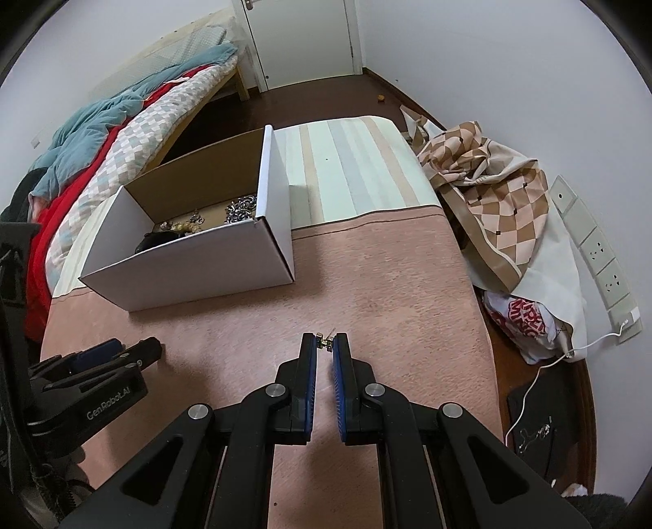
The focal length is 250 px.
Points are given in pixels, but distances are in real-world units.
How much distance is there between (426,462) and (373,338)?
112 mm

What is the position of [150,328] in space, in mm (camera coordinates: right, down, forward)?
(-155, 46, 180)

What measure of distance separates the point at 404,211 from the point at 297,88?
211.1cm

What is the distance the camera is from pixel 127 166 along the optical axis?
433mm

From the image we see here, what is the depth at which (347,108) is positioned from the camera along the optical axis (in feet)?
4.177

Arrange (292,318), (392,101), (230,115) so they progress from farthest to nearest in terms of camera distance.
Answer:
(230,115) → (392,101) → (292,318)

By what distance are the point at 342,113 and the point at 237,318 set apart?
1449 mm

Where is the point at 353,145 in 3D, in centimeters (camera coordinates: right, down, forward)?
(3.3, -15.0, 26.0)

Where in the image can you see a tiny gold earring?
[326,342]

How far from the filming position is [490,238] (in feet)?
1.537

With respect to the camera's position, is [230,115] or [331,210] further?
[230,115]

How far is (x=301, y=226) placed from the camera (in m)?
0.210

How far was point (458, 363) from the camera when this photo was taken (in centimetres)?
13.6

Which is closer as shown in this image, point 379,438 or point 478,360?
point 379,438

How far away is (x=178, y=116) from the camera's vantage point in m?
0.632

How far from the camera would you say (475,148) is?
0.495m

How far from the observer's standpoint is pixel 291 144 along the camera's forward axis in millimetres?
287

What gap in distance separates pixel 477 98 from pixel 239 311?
994 millimetres
